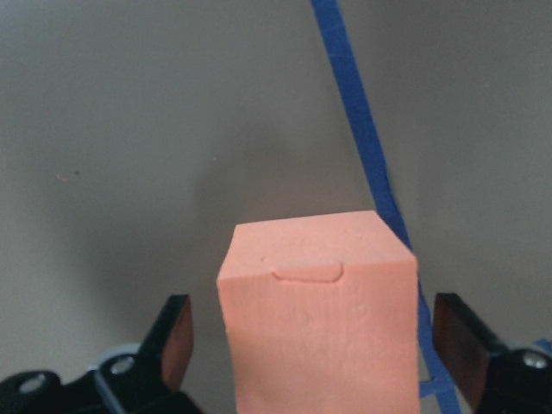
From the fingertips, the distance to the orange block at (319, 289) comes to 0.040 meters.
